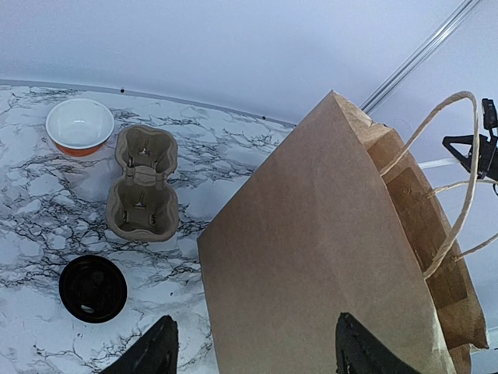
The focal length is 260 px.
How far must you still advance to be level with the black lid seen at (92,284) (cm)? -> 14.6
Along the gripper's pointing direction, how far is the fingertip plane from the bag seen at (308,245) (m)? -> 0.105
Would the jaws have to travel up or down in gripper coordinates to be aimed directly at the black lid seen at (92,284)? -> down
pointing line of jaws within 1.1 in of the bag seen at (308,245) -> no
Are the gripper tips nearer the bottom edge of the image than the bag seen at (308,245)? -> yes
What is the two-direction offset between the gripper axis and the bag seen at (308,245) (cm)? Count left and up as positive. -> [-4.2, -3.6]
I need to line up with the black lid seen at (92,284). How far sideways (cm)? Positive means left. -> 21.3
